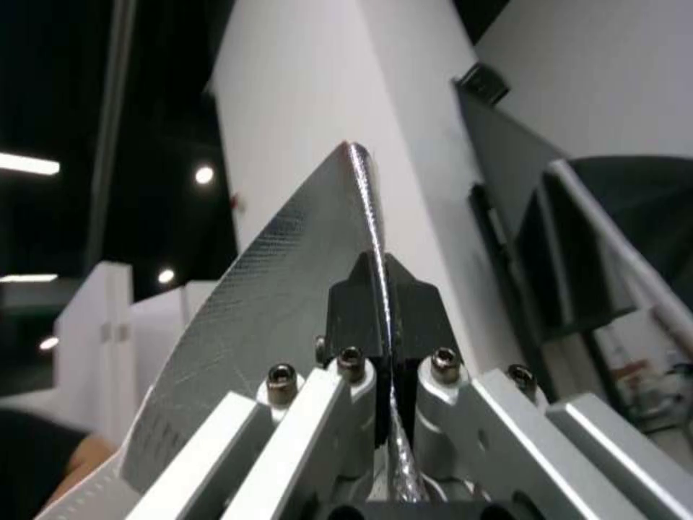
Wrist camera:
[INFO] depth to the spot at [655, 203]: 1068 millimetres
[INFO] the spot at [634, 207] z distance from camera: 1082 millimetres
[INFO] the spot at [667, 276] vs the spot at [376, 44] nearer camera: the spot at [667, 276]
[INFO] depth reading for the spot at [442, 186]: 1176 millimetres
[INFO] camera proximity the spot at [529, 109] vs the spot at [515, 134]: the spot at [515, 134]
